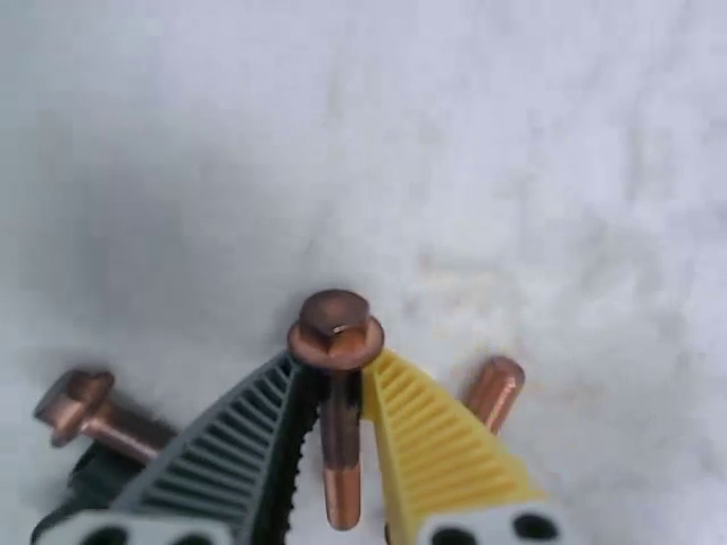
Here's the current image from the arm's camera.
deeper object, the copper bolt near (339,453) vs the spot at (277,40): the copper bolt near (339,453)
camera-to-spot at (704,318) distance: 13.2cm
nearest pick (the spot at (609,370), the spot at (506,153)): the spot at (506,153)
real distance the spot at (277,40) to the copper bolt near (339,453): 10.0cm
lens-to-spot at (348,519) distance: 15.7cm
